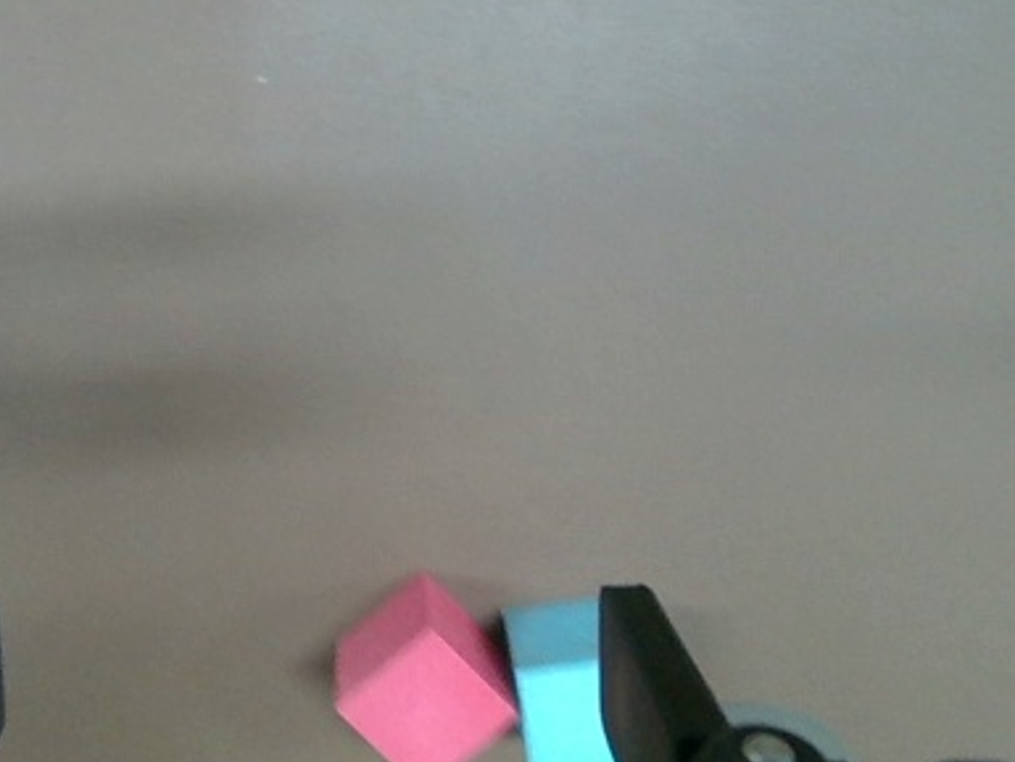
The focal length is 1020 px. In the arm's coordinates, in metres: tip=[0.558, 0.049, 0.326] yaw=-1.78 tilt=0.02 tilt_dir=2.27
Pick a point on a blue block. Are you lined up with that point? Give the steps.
Blue block: pixel (554, 636)
Going straight down, the gripper lands at: (348, 267)
Error right in the image: about 0.097 m
Error up in the image: about -0.178 m
Image right, in the arm's axes = (cos(yaw), sin(yaw)) = (cos(-1.78), sin(-1.78)) = (-0.208, -0.978)
Image up, in the arm's axes = (-sin(yaw), cos(yaw)) = (0.978, -0.208)
Move = error right * image right + error up * image up = 0.097 * (-0.208, -0.978) + (-0.178) * (0.978, -0.208) = (-0.194, -0.058) m
New position = tip + move = (0.558, 0.049) + (-0.194, -0.058) = (0.364, -0.009) m
Distance to move = sqrt((-0.194)^2 + (-0.058)^2) = 0.202 m
Lined up (within 0.02 m)? 0.202 >= 0.02, so no
